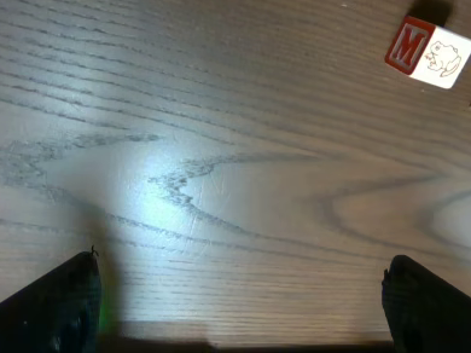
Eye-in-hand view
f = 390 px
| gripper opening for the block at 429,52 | 4.1 cm |
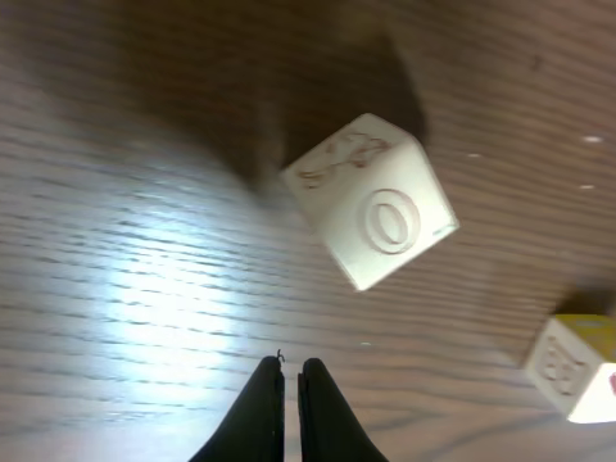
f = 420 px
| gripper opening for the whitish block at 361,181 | 2.9 cm |
